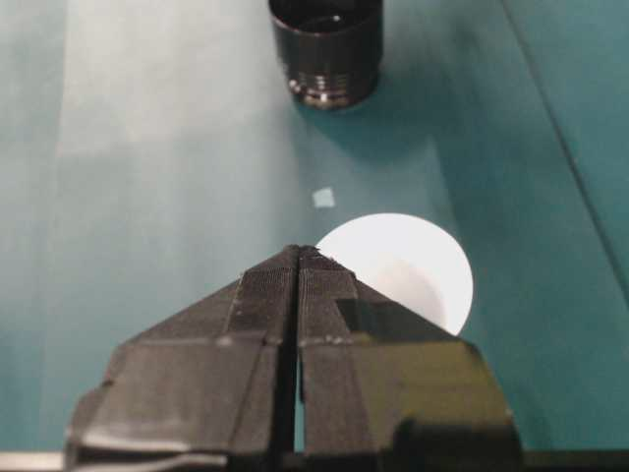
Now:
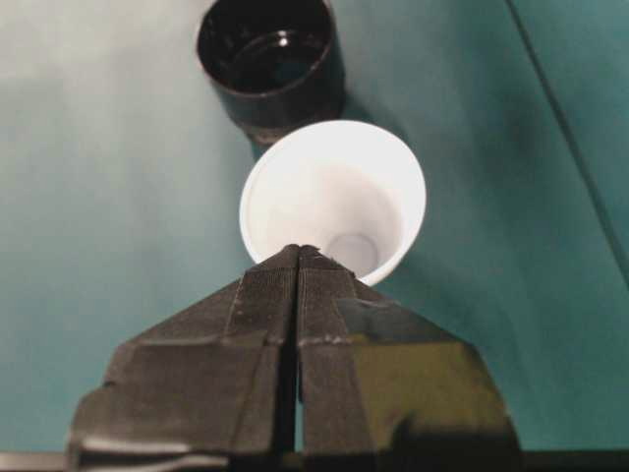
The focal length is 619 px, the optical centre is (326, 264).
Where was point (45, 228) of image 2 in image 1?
[101, 291]
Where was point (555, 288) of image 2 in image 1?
[589, 386]
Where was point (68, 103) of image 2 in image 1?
[134, 178]
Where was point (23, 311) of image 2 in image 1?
[72, 368]
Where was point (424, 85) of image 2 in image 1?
[468, 184]
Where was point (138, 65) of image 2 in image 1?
[202, 147]
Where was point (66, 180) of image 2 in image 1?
[125, 248]
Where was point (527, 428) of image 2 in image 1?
out of view
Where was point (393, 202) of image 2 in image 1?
[438, 291]
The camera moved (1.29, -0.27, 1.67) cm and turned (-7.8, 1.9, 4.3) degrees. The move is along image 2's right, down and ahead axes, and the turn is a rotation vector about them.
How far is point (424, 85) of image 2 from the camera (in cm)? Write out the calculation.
In image 1: (468, 184)
Lens distortion: small
Corrected for the turn = (468, 184) rotated by (7.8, -1.9, -4.3) degrees = (441, 87)
Shift in x = 441 - 424 = 17 px
Pixels from centre = 441 - 326 = 115 px
Depth = (focal length * move right - pixels from centre * move ahead) / shift = (619 * 1.29 - 115 * 1.67) / 17 = (798.51 - 192.05) / 17 = 606.46 / 17 = 35.7 cm
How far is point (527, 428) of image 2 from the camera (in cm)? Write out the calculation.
In image 1: out of view, so can't triangulate
Estimated depth: about 28.7 cm
